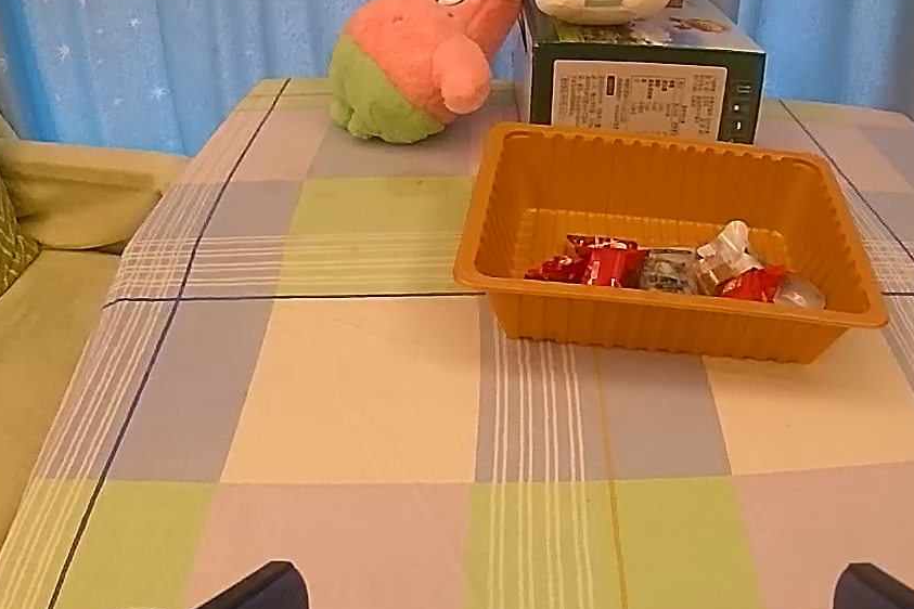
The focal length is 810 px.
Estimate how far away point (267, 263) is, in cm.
57.9
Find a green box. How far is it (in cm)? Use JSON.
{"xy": [680, 72], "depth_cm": 65.5}
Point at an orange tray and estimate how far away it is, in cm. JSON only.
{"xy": [548, 184], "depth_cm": 63.6}
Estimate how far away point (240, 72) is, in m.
1.106
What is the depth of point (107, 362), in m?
0.487
